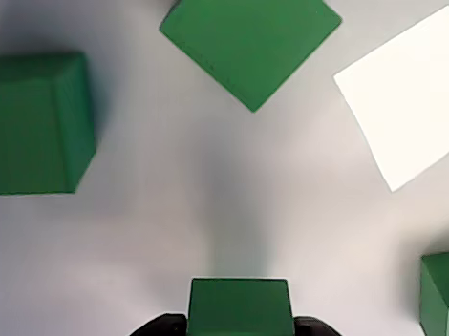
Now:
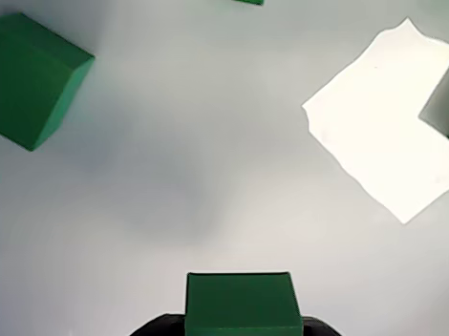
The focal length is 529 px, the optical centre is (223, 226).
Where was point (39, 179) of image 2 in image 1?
[201, 125]
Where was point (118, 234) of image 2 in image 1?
[288, 213]
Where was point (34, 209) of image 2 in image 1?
[183, 162]
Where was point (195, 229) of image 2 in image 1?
[378, 223]
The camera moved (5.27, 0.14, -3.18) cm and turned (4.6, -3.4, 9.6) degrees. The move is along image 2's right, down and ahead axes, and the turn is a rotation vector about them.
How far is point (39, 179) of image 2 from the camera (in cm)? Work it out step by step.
Same point in image 1: (201, 125)
Lens distortion: too large to triangulate
Depth by eye ≈ 14.4 cm
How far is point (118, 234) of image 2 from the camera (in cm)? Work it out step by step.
Same point in image 1: (288, 213)
Lens distortion: small
With the camera's turn undone = (288, 213) rotated by (-4.6, 3.4, -9.6) degrees = (320, 242)
Disparity in x = 320 − 118 = 202 px
Pixels from centre = 320 − 223 = 97 px
Depth = (focal length × move right − pixels from centre × move ahead) / disparity = (529 × 5.27 − 97 × (-3.18)) / 202 = (2787.83 − (-308.46)) / 202 = 3096.29 / 202 = 15.3 cm
